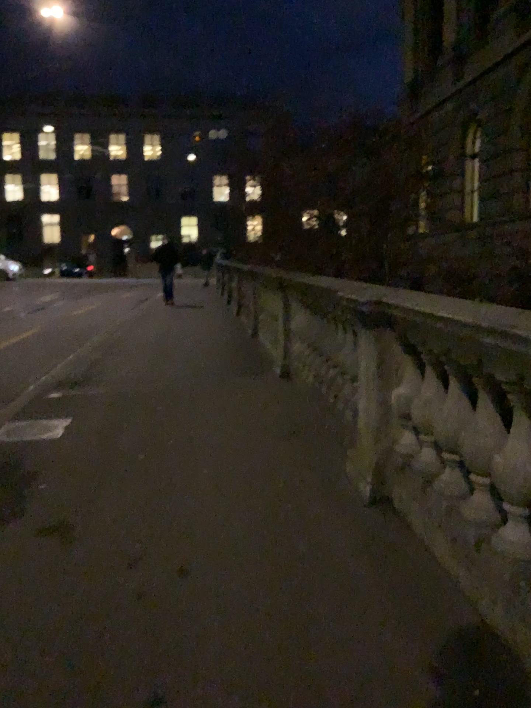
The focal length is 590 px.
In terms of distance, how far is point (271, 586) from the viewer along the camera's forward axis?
2311 mm

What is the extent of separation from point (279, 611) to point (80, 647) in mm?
694

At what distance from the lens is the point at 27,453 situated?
407 cm

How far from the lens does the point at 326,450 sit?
384cm

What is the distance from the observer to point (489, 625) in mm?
1940

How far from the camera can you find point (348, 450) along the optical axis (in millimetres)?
3496

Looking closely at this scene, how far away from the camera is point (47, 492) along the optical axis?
338 cm

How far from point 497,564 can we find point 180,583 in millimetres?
1201

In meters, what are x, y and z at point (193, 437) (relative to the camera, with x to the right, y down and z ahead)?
(-0.51, 0.65, 4.26)

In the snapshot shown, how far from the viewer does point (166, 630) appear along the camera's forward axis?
2.07 metres

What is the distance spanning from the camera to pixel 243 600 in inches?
87.8

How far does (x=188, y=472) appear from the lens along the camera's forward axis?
358 centimetres

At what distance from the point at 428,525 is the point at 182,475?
5.18ft

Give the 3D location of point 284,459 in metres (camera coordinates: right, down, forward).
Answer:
(0.13, 0.71, 3.74)

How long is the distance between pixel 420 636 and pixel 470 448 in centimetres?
69

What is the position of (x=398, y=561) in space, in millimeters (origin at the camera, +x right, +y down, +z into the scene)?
(550, 884, 2438)

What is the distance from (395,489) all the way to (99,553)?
143 centimetres
